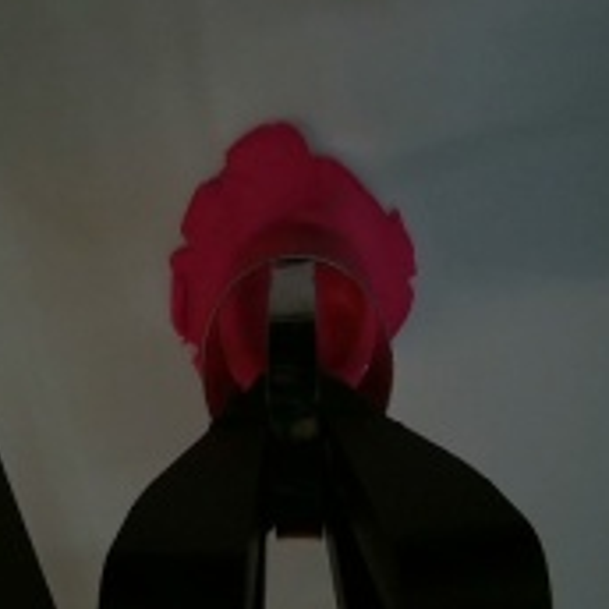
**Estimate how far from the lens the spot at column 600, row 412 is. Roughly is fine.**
About 9 in.

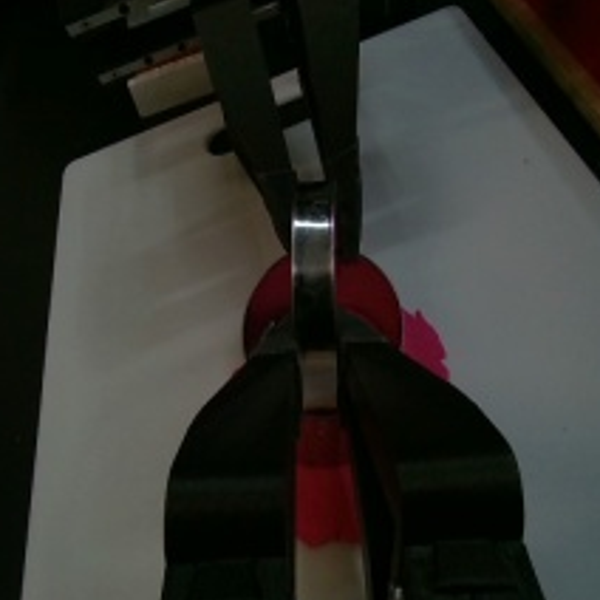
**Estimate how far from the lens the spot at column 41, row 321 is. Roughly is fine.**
About 8 in.

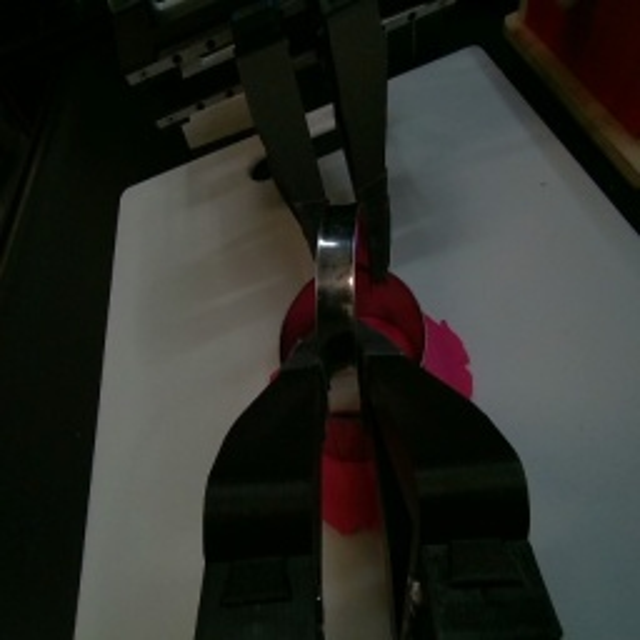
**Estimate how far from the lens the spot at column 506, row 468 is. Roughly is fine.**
About 3 in.

